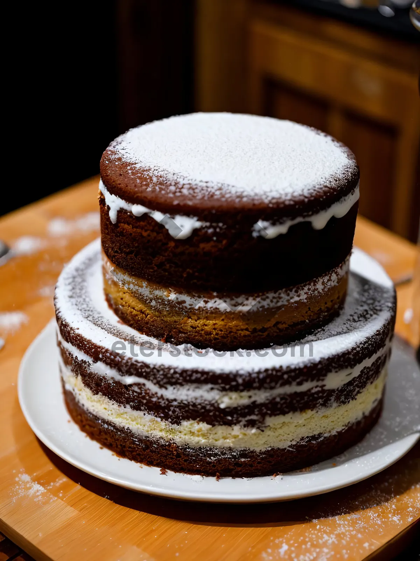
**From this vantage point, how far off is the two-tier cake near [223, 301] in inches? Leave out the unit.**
26.6

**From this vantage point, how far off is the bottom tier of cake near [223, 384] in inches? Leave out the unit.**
26.4

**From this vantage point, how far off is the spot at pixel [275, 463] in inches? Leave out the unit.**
27.8

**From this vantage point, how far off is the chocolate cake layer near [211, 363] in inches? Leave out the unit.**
26.5

